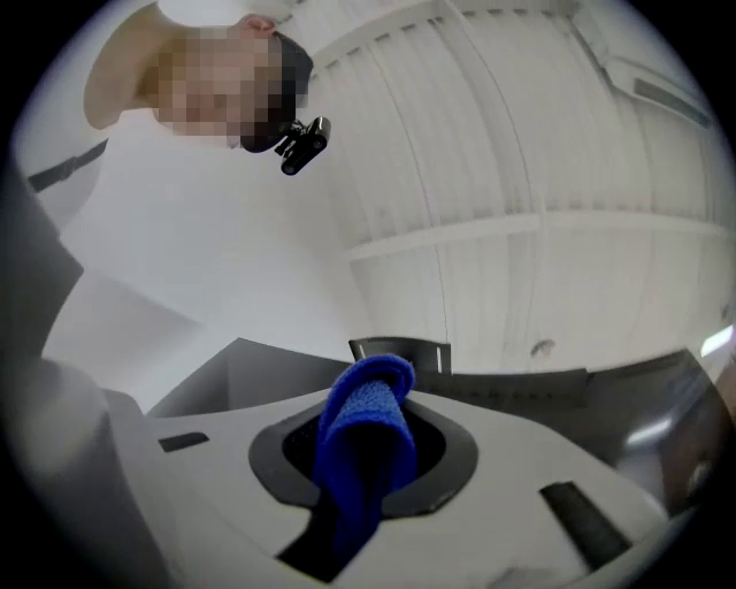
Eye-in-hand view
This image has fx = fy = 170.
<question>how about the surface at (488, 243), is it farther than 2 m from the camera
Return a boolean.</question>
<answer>false</answer>
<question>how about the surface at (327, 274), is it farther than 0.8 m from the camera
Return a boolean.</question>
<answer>true</answer>
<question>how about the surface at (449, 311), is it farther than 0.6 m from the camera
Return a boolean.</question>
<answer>true</answer>
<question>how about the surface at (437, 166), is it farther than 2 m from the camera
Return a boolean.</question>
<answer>false</answer>
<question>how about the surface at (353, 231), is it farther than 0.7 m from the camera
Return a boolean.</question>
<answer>true</answer>
